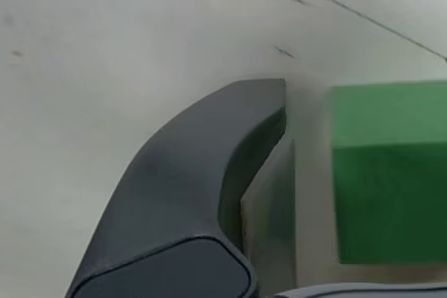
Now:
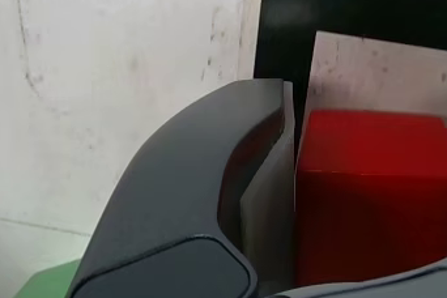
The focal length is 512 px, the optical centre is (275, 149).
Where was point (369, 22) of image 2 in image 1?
out of view
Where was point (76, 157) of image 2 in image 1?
out of view
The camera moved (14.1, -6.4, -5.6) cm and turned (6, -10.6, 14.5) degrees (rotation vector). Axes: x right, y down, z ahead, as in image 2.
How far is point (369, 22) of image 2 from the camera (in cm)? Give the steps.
Same point in image 1: out of view, so can't triangulate
Estimated depth ≈ 15.5 cm
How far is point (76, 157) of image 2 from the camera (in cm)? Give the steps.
Same point in image 1: out of view, so can't triangulate
Estimated depth ≈ 18.6 cm
